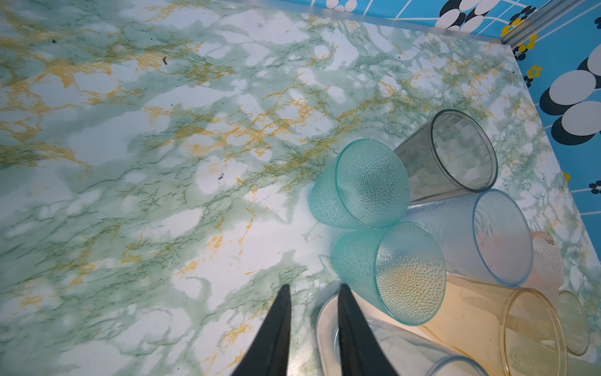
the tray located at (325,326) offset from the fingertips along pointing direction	8.9 cm
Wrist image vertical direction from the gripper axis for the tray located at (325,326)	down
